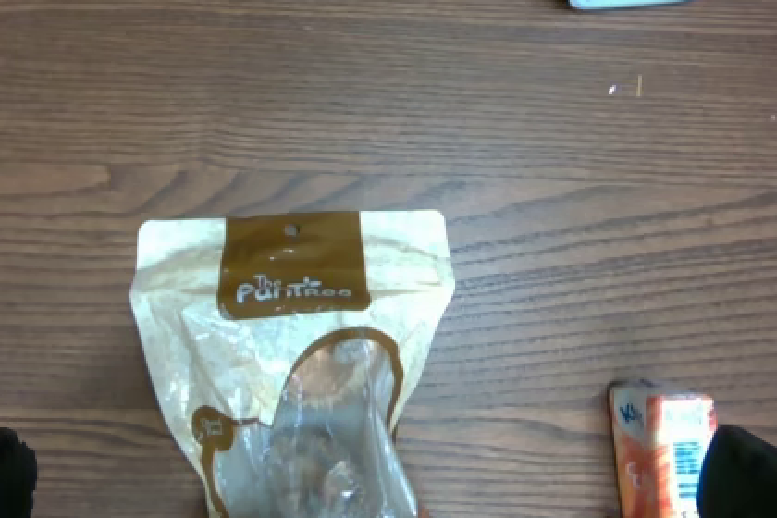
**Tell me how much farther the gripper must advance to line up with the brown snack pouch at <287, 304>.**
165mm more.

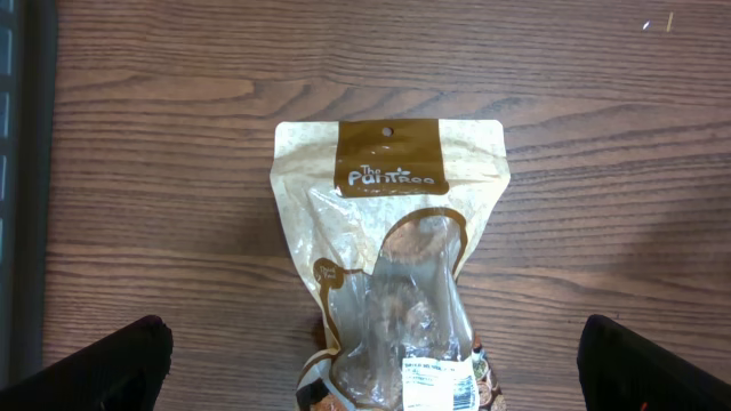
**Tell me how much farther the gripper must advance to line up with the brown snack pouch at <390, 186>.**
138mm more.

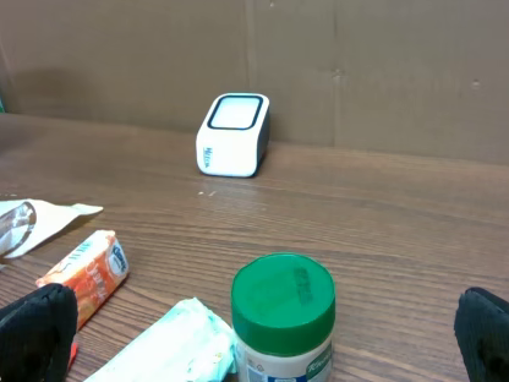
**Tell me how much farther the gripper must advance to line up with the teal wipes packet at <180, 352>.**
117mm more.

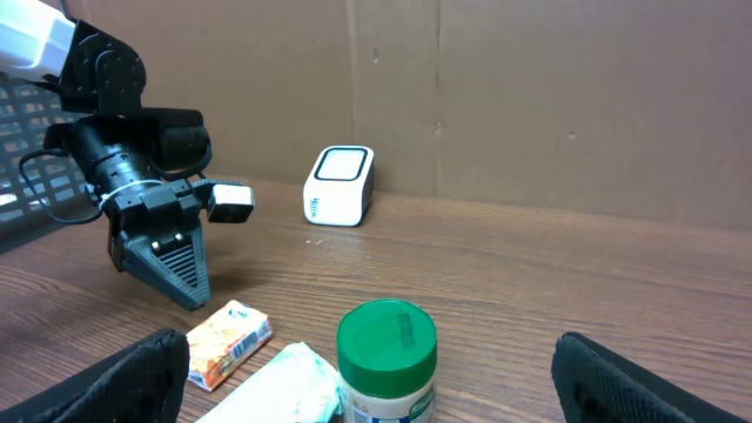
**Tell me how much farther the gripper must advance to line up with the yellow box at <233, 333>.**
186mm more.

